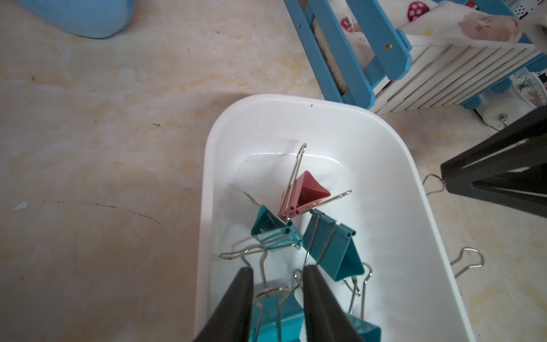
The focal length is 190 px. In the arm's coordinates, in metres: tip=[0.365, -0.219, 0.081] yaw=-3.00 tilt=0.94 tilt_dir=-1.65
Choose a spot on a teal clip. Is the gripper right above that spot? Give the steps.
Teal clip: at (276, 313)
Where the gripper would land: (249, 272)
Error right in the image ≈ 0.015 m
Error up in the image ≈ -0.022 m
Image right, in the arm's axes = (cos(yaw), sin(yaw)) = (cos(-3.00), sin(-3.00)) = (-0.990, -0.141)
Image up, in the arm's axes = (-sin(yaw), cos(yaw)) = (0.141, -0.990)
Move = error right × image right + error up × image up = 0.015 × (-0.990, -0.141) + (-0.022) × (0.141, -0.990) = (-0.018, 0.020) m
New position = tip + move = (0.365, -0.219) + (-0.018, 0.020) = (0.347, -0.199) m
Length of the move = √((-0.018)² + 0.020²) = 0.027 m
Lined up (within 0.02 m)? 0.027 ≥ 0.02, so no
